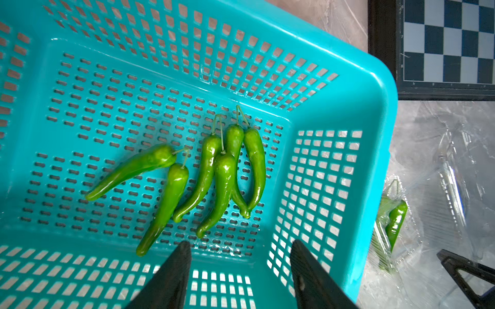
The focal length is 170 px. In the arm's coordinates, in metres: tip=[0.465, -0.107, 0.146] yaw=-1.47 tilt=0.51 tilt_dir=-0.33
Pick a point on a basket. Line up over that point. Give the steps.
Basket: at (375, 128)
Going straight down, the gripper lands at: (222, 199)
Offset right in the picture: about 0.118 m
Offset up in the picture: about 0.067 m
Picture right, in the arm's axes = (cos(yaw), sin(yaw)) = (cos(-1.47), sin(-1.47)) = (0.101, -0.995)
Picture up, in the arm's axes = (-sin(yaw), cos(yaw)) = (0.995, 0.101)
Move = offset right * picture right + offset up * picture up = 0.118 * (0.101, -0.995) + 0.067 * (0.995, 0.101) = (0.079, -0.111) m
Target = tip + move = (0.465, -0.107) + (0.079, -0.111) = (0.544, -0.218) m
Length of the move = sqrt(0.079^2 + (-0.111)^2) = 0.136 m
Already lined up (within 0.02 m)? 0.136 >= 0.02, so no
